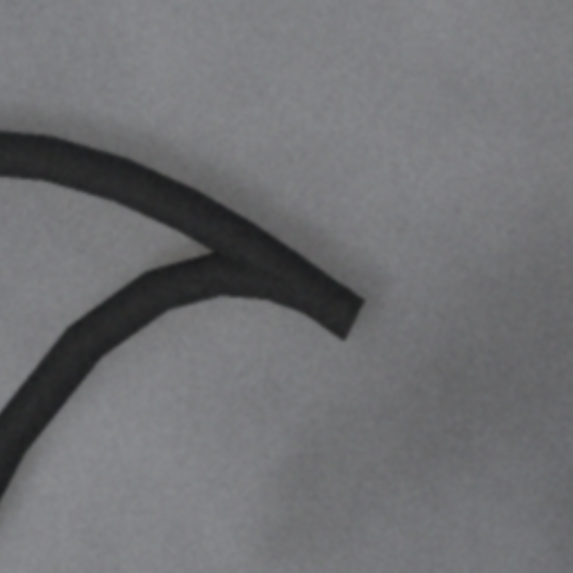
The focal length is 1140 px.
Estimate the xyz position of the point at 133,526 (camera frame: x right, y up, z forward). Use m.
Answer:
(-0.023, -0.037, 0.176)

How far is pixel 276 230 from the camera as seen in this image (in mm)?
170

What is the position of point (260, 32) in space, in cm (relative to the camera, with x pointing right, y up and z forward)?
(-0.4, 3.7, 16.6)

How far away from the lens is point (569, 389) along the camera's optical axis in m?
0.171

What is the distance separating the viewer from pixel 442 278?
0.557 feet

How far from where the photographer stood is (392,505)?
17.4 cm

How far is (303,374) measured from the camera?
0.566 feet

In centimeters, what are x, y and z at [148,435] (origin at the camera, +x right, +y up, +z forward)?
(-2.1, -2.3, 17.5)

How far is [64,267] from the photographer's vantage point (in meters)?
0.172

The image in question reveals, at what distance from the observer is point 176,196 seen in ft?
0.536

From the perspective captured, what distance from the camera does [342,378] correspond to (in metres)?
0.172

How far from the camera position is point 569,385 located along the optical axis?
171 millimetres
